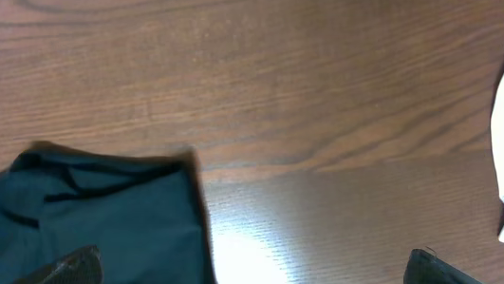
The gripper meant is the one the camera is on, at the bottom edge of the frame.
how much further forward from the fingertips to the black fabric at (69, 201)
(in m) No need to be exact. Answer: Around 0.22 meters.
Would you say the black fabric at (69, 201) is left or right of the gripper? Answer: Left.
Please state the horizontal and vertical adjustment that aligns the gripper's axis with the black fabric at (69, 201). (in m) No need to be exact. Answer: Left 0.21 meters and down 0.12 meters.
